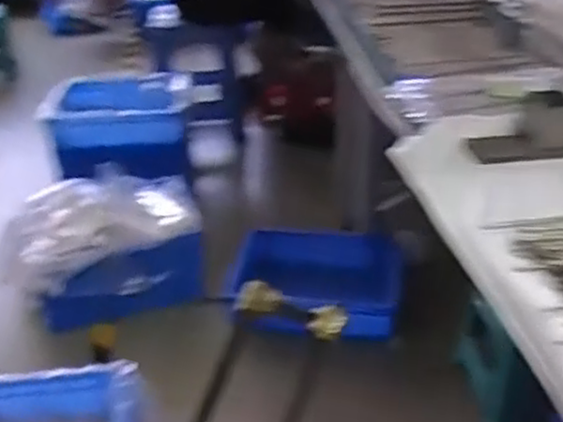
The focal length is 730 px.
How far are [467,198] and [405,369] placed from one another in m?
0.926

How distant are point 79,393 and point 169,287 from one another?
573 millimetres

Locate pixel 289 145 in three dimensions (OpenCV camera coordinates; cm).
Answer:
(2.8, -22.6, 252.8)

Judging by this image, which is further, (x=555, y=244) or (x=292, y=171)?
(x=292, y=171)

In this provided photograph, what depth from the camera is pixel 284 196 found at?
258.2 cm

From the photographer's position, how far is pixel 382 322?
1.664 meters

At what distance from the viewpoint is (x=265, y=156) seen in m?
2.459

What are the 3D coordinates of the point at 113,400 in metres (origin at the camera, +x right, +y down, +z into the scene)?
(-0.265, 0.299, 1.158)

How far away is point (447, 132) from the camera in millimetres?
892

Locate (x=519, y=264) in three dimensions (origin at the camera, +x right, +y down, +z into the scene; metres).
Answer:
(0.236, 0.053, 0.714)

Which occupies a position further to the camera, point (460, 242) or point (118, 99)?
point (118, 99)

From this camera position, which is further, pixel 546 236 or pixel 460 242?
pixel 460 242

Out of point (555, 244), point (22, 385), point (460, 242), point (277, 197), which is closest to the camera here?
point (555, 244)

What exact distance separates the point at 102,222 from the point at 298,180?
1001 millimetres

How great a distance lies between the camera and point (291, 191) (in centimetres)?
257.9

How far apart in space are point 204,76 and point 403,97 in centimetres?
147.5

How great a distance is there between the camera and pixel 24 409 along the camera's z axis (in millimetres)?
1138

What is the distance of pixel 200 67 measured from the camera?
93.51 inches

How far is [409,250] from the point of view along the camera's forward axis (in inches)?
66.98

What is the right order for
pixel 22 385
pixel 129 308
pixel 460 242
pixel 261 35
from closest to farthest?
pixel 460 242
pixel 22 385
pixel 129 308
pixel 261 35

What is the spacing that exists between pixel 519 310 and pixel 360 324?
3.372 feet

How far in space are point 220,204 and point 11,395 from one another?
4.304 feet

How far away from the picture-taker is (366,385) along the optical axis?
1652 millimetres
